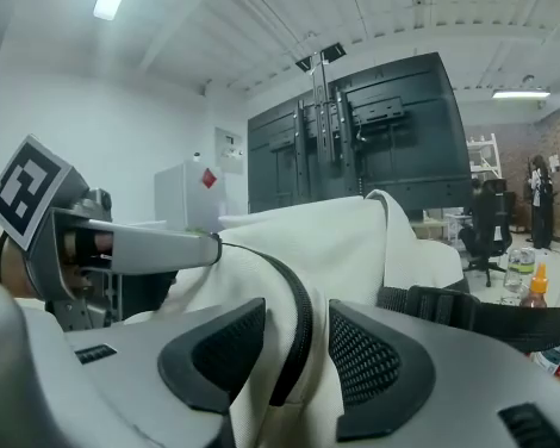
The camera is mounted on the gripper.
Depth of the point at (x=361, y=67) from the viewer in centimeters? Write numbers in words.
one hundred eighty-two centimetres
Give me the depth of the point at (x=402, y=57). Report lengths in centimeters. Write numbers in words.
one hundred fifty-two centimetres
What's the range from the camera to the point at (x=232, y=191) in centimeters? Write numbers in words.
two hundred forty-two centimetres
